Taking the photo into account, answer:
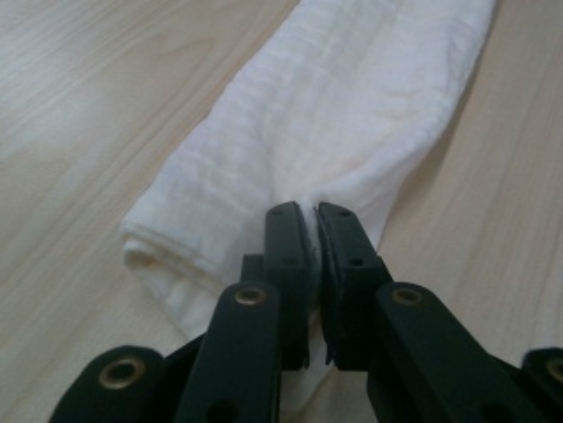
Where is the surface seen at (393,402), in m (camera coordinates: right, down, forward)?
(0.020, 0.034, 0.068)

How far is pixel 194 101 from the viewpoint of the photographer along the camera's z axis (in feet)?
0.50

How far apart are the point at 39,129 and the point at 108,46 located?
0.167 ft

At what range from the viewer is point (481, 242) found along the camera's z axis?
0.413ft

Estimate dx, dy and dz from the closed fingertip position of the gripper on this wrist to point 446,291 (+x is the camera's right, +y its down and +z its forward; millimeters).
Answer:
(44, 17, 4)

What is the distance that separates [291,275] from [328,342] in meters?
0.02

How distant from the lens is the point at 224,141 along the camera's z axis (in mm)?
124

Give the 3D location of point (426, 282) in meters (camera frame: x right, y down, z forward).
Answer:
(0.044, 0.022, 0.118)

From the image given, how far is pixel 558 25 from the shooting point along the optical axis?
184mm

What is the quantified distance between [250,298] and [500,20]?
0.19 m

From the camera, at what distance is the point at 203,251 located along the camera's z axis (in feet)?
0.32

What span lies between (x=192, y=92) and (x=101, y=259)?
7.6cm

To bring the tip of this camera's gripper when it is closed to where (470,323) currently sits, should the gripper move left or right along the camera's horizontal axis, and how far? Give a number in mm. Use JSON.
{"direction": "right", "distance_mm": 49}

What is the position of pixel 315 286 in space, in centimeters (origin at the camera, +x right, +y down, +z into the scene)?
(0.8, 1.8, 9.2)

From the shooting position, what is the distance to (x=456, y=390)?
5.1 centimetres

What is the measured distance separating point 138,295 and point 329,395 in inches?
2.38

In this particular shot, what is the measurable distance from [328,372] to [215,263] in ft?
0.12

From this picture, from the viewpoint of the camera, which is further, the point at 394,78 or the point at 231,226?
the point at 394,78

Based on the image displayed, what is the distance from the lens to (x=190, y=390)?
0.169ft

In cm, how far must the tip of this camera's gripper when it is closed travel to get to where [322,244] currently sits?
1.9

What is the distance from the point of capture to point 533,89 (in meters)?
0.16

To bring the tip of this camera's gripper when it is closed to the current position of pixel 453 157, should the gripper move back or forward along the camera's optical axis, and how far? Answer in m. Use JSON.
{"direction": "forward", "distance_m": 0.028}

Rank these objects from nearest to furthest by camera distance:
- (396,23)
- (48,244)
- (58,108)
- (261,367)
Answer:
1. (261,367)
2. (48,244)
3. (58,108)
4. (396,23)

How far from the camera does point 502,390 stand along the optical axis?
51 mm

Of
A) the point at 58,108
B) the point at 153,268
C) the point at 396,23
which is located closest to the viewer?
the point at 153,268

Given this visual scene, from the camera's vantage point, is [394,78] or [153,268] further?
[394,78]

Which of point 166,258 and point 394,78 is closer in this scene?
point 166,258
